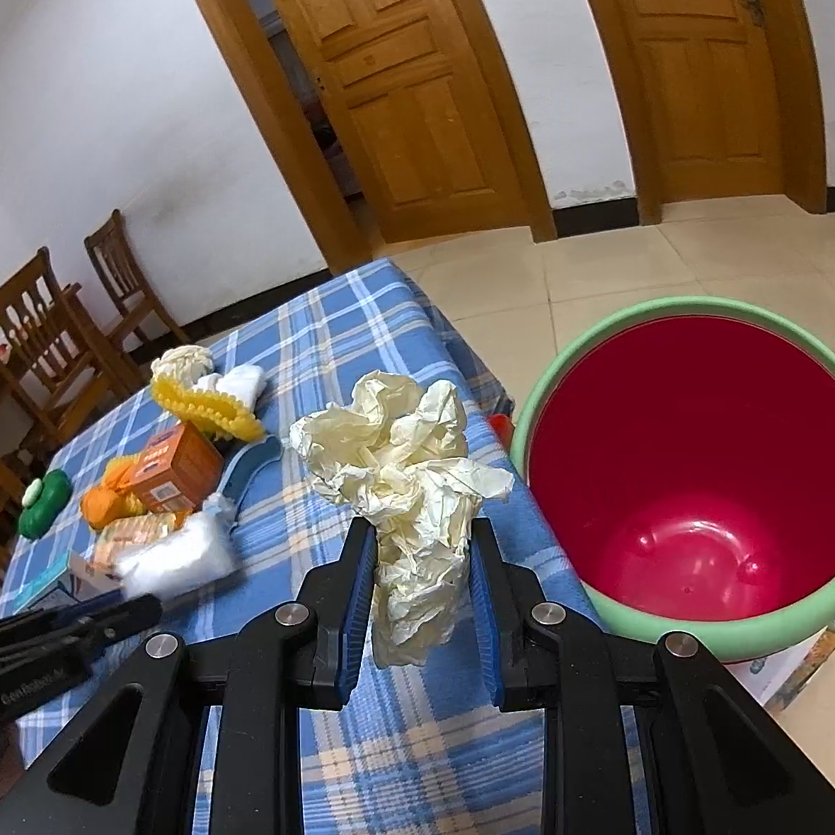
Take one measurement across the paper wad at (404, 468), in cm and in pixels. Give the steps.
Real size ≈ 7.1 cm
Edge pixels: (368, 373), (458, 606)
Size in the image = √((458 - 368)² + (606 - 373)²) = 250 px
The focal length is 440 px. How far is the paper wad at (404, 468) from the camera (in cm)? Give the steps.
Depth = focal length × real size / size in the image = 440 × 7.1 / 250 = 12.5 cm
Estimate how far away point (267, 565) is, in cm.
20.8
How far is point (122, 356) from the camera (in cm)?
165.7
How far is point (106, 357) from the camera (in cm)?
132.8
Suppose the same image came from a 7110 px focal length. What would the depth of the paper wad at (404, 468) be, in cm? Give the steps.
Depth = focal length × real size / size in the image = 7110 × 7.1 / 250 = 201.9 cm
